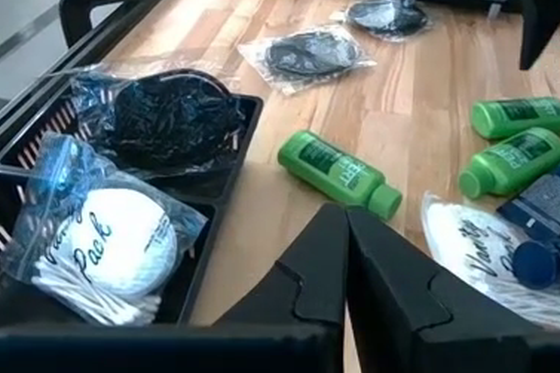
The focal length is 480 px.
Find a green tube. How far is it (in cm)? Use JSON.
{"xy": [351, 183], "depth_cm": 35.7}
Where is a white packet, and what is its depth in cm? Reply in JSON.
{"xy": [474, 241], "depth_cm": 30.5}
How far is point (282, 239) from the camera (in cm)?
34.5
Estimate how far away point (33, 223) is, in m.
0.299
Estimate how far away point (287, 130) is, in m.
0.438
